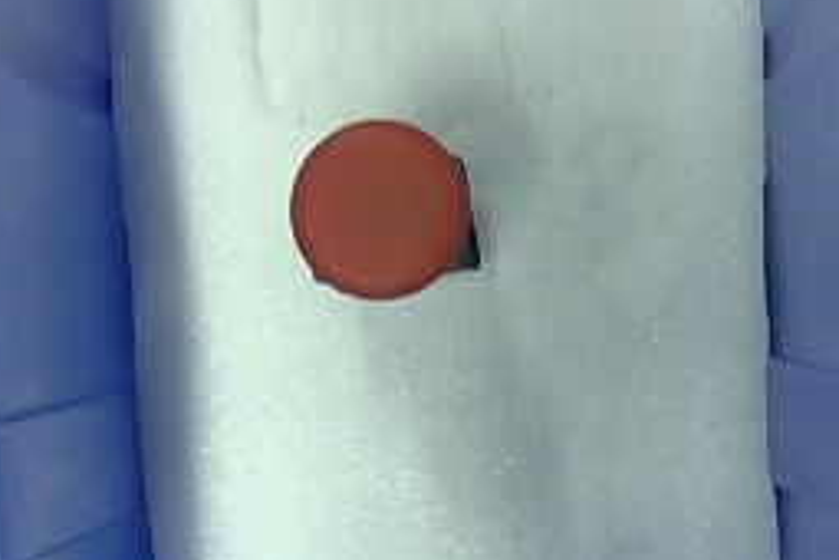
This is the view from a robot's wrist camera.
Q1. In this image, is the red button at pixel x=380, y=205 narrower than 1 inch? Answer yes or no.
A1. No

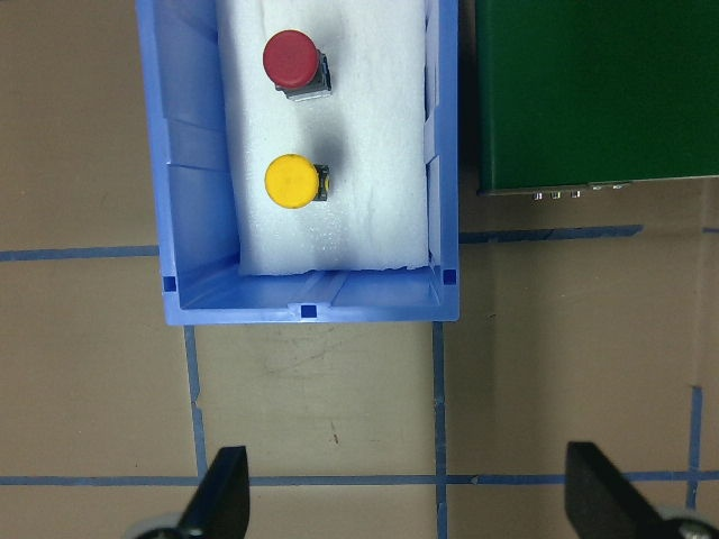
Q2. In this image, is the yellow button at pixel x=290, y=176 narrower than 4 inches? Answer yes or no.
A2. Yes

